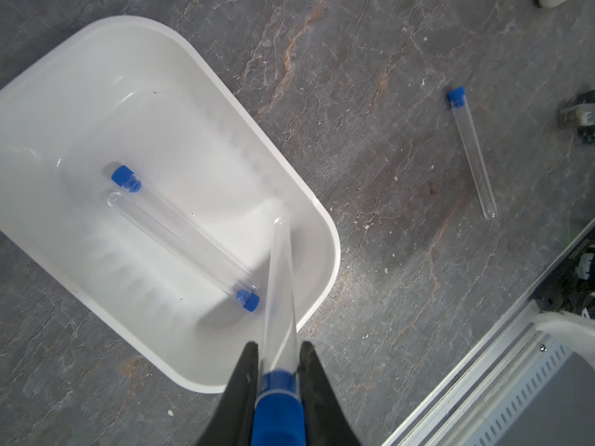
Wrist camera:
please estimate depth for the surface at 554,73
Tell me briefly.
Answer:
Seen from the camera, the surface at 554,73 lies at a depth of 14.6 in.
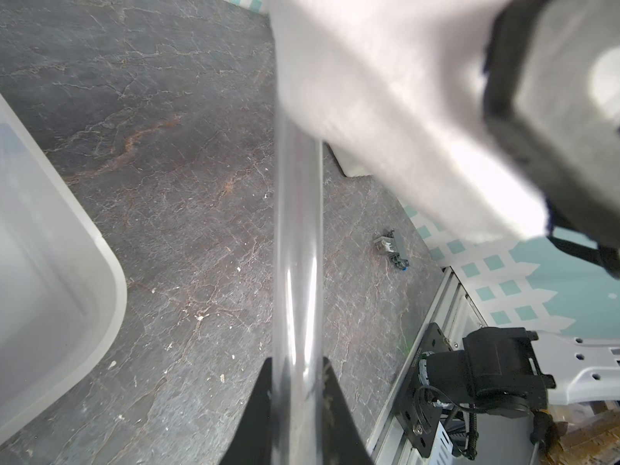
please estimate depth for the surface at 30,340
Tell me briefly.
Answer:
Seen from the camera, the surface at 30,340 lies at a depth of 6.4 in.
